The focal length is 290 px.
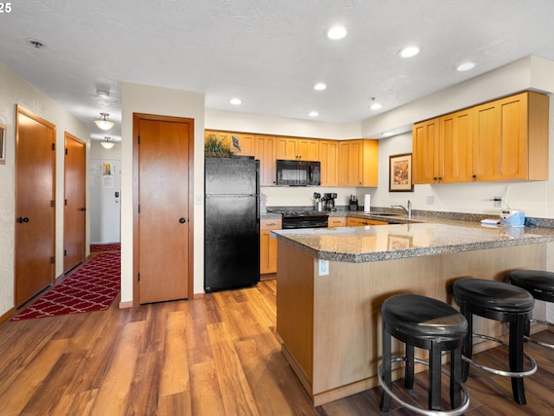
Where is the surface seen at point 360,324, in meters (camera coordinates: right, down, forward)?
(0.52, 0.73, 1.80)

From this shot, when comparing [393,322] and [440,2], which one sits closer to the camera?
[393,322]

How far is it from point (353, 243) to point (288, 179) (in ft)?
10.0

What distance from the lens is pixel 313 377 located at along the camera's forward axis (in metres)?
1.69

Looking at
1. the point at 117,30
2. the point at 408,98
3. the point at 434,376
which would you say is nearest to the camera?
the point at 434,376

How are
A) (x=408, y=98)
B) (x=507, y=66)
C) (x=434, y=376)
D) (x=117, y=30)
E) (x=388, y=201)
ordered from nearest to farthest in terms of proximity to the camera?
(x=434, y=376)
(x=117, y=30)
(x=507, y=66)
(x=408, y=98)
(x=388, y=201)

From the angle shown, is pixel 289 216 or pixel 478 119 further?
pixel 289 216

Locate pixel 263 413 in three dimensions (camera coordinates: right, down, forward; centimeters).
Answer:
(-8, 115, 162)

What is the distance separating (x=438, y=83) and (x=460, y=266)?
216 centimetres

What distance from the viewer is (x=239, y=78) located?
121 inches

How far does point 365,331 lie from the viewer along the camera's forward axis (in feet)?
5.96

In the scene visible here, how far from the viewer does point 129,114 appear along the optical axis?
123 inches

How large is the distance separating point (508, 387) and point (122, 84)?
4.23 meters

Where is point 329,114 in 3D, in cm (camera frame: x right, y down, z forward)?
(82, -145, 447)

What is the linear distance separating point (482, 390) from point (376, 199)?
3558 mm

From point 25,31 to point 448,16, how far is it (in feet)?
10.2

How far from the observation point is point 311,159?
4.87m

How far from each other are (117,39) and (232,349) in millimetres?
2630

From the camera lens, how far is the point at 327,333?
1.71 meters

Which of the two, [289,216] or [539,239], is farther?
[289,216]

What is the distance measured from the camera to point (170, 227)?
3.34m

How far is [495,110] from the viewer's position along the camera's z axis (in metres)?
2.88

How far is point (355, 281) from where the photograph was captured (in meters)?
1.77
